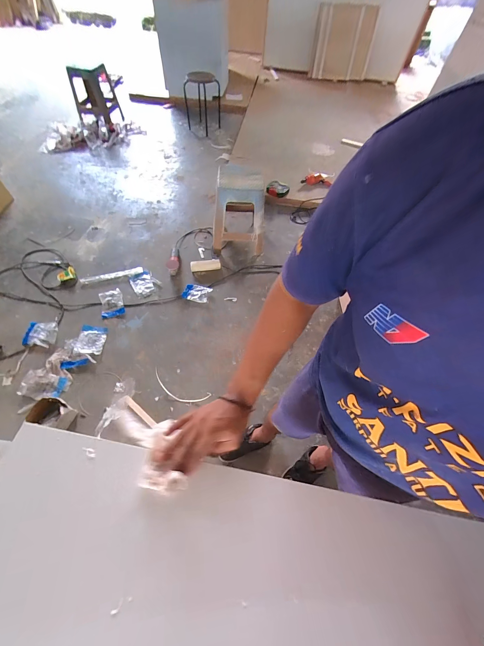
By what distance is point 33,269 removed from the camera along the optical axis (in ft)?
5.620

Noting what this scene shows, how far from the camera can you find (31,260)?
175.7cm

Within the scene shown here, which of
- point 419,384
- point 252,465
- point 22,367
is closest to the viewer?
point 419,384

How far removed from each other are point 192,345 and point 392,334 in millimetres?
1305

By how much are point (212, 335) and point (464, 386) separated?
1303mm

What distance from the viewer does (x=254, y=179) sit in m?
1.533

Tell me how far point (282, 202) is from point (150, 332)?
1.547 metres

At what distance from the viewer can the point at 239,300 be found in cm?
163.7

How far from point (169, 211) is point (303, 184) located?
116.6cm

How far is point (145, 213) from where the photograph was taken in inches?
79.47

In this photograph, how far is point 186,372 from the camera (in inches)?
54.34

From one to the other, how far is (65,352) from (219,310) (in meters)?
0.863

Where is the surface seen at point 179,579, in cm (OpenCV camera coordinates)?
(-8.3, 33.8, 34.2)

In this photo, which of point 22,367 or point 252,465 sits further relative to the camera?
point 22,367

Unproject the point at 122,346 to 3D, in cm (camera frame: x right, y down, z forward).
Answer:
(-66.8, 13.4, 145.6)

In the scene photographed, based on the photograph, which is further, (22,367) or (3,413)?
(22,367)

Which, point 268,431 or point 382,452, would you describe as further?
point 268,431

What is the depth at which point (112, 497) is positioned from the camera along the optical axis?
373mm

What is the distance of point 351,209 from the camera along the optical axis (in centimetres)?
22.1

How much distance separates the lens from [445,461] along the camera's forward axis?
0.264 meters

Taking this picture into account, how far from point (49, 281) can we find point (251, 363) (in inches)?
71.07

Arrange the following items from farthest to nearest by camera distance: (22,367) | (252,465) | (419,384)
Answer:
(22,367) → (252,465) → (419,384)

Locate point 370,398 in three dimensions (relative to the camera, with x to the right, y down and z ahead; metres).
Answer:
(0.159, 0.093, 0.321)
